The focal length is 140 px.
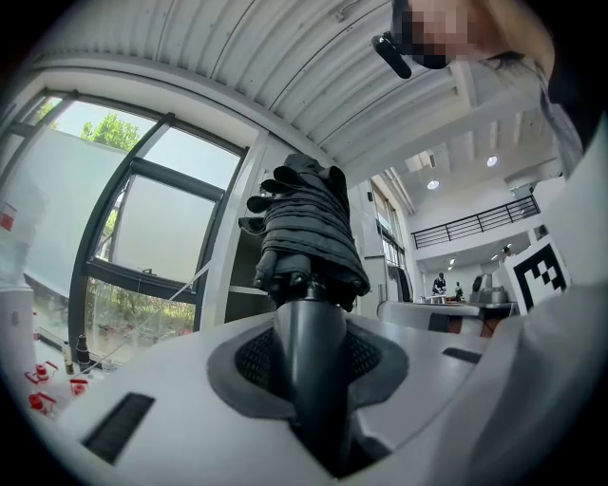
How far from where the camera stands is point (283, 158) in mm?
687

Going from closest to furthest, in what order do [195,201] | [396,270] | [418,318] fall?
[418,318] < [195,201] < [396,270]

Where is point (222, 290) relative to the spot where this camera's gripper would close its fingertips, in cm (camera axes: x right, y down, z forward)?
(-25.0, 8.9, 26.7)

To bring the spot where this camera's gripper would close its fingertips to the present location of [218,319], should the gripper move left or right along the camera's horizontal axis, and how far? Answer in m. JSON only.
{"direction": "left", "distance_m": 0.254}

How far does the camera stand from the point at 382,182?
438.0 centimetres

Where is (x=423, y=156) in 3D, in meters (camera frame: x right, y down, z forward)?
(3.869, -2.842, 3.469)

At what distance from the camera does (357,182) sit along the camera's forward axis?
6.212ft

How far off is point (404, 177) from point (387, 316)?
6109 millimetres

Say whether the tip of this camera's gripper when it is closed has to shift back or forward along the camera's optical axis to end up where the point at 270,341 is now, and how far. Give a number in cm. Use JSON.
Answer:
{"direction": "back", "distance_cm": 3.0}

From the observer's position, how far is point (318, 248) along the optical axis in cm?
9.5

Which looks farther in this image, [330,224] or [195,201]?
[195,201]

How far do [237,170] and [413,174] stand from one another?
5.72 meters

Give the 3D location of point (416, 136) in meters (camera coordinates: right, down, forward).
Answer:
(1.212, -1.161, 1.103)

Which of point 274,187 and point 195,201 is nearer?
point 274,187

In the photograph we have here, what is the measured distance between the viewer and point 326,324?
7.6 cm

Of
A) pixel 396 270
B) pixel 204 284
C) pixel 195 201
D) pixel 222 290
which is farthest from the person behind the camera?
pixel 396 270

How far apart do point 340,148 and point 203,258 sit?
1.98m

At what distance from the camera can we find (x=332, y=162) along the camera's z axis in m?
1.79

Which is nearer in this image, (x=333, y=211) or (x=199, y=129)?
(x=333, y=211)

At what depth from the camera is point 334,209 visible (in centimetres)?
11.2

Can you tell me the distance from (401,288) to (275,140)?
2.79 m

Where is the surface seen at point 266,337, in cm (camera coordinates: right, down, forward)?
(-2.4, 6.0, 7.9)

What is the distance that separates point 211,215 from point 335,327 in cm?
129.0

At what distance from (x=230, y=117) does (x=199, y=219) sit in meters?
1.03

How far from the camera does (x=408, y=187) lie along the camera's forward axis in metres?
4.76

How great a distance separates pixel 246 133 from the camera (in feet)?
3.95

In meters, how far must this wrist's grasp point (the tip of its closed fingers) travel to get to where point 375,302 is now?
0.68
